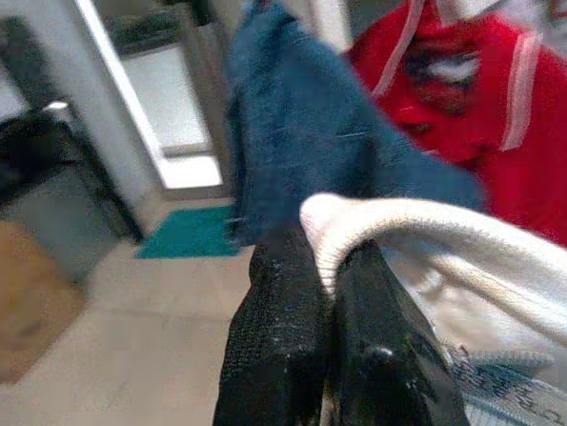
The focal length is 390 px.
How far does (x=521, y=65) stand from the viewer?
32.9cm

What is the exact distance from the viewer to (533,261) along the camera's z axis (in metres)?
0.075

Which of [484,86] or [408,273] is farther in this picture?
[484,86]

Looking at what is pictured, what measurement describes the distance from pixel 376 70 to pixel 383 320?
17.34 inches

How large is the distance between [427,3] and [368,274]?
41.9 centimetres

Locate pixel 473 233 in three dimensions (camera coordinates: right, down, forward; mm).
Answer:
(37, 4, 75)

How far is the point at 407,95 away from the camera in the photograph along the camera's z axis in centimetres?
44.9

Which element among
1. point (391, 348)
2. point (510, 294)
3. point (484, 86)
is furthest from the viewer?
point (484, 86)

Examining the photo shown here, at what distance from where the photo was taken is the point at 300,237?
7.9 cm

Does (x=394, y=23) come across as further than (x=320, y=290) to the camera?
Yes

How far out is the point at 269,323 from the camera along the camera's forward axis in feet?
0.203

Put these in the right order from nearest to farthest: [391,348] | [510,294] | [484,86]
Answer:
1. [391,348]
2. [510,294]
3. [484,86]

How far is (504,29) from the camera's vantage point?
33.8cm

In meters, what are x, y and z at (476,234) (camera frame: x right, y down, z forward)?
(0.038, 0.004, 0.075)

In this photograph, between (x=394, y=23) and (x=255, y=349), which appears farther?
(x=394, y=23)

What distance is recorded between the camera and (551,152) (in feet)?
1.113

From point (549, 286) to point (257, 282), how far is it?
5.8cm

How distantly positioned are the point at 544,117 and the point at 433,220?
1.099 ft

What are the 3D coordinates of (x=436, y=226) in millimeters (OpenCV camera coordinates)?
(30, 3, 75)

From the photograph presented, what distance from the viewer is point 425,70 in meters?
0.428

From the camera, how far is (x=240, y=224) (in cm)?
49.4

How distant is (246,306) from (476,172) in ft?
1.296

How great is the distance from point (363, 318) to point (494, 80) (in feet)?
1.194
